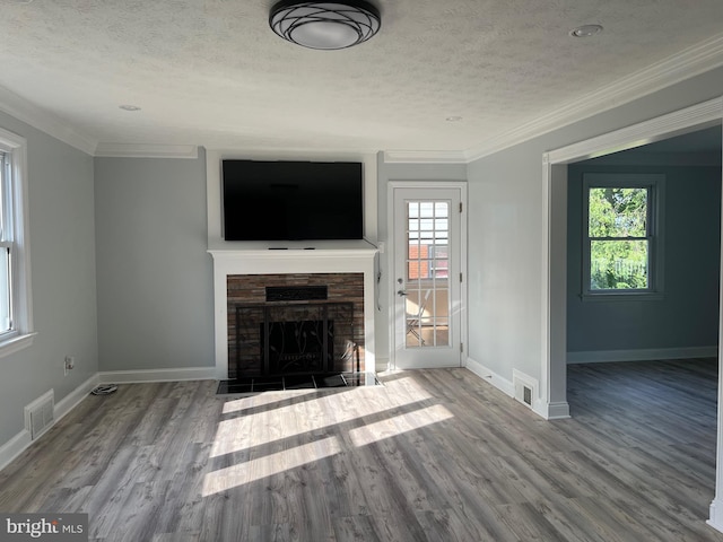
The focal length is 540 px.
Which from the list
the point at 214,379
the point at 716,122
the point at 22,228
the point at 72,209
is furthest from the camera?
the point at 214,379

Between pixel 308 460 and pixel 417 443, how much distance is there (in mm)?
812

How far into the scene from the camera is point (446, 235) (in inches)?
241

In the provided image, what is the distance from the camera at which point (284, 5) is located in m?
2.27

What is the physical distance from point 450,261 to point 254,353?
240 cm

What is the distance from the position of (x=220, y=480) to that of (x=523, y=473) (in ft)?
6.17

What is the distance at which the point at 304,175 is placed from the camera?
5762mm

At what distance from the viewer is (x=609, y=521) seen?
9.20 ft

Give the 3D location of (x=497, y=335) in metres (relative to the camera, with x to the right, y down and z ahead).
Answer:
(1.37, 0.65, 5.42)

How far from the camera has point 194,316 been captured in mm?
5699

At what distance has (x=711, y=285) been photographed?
6719mm

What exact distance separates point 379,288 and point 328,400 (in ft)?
5.03

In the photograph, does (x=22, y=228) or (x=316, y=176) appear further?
(x=316, y=176)

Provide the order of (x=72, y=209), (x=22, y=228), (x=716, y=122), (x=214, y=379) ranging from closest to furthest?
1. (x=716, y=122)
2. (x=22, y=228)
3. (x=72, y=209)
4. (x=214, y=379)

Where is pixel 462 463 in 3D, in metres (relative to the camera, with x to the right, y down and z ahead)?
(0.67, 1.27, 3.55)

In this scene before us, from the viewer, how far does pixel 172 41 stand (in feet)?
8.83

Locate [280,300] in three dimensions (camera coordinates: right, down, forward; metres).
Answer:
(-0.86, 0.32, 5.72)

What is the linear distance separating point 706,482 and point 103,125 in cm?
517

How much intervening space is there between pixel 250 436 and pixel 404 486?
1378 mm

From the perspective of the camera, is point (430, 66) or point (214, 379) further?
point (214, 379)

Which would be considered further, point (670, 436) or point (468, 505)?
point (670, 436)

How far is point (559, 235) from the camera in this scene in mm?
4379

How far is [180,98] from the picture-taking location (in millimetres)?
3787
